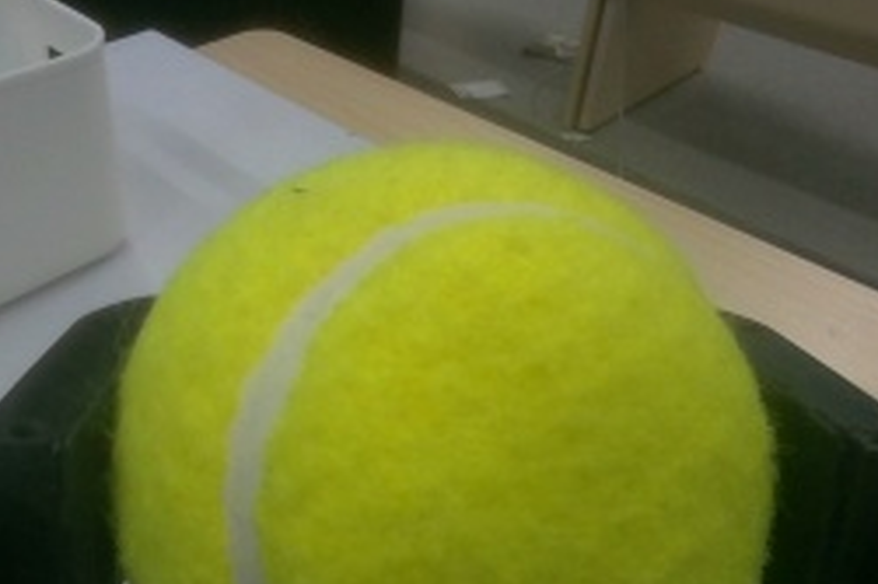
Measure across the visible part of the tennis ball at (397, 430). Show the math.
Physical size: about 5.9 cm
Endpoints: (120, 430), (764, 430)
Size in the image = 764 - 120 = 644 px
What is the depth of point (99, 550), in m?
0.07
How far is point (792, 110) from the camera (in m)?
1.89
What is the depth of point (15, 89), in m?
0.26
